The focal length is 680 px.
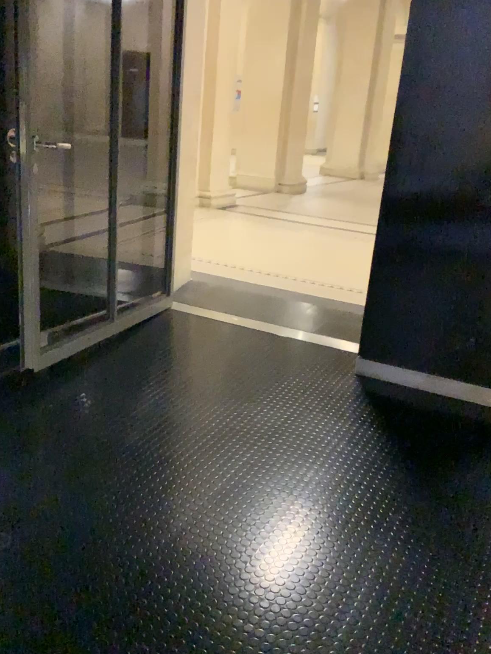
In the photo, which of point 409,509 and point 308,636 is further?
point 409,509

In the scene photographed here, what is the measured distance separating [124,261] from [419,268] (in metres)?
1.59

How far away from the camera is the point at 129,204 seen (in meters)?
3.68

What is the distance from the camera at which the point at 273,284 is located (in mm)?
4936

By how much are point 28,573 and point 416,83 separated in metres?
2.57

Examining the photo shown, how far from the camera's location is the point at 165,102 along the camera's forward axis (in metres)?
3.93

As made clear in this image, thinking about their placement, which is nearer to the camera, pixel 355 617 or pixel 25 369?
pixel 355 617

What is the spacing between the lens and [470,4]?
2.93 metres

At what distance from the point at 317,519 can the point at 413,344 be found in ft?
4.37

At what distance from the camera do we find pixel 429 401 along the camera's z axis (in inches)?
131

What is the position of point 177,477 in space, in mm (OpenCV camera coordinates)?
(-259, 578, 2594)

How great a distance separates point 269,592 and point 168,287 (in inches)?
102

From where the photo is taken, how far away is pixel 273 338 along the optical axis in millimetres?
3996

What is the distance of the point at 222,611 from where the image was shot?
77.4 inches

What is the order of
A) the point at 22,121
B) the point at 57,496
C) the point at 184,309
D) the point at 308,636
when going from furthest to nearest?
the point at 184,309 → the point at 22,121 → the point at 57,496 → the point at 308,636

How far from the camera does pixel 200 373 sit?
3.47 metres

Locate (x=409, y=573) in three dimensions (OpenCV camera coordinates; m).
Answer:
(0.52, 0.78, 2.16)

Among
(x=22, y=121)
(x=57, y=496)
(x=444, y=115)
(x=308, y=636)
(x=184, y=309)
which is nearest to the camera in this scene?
(x=308, y=636)

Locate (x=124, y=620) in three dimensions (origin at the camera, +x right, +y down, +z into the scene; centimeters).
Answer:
(-34, 83, 192)

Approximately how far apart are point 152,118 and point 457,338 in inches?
81.8

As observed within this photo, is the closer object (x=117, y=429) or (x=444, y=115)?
(x=117, y=429)

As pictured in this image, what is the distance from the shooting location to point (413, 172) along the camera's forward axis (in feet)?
10.6

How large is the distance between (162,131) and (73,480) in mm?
2253
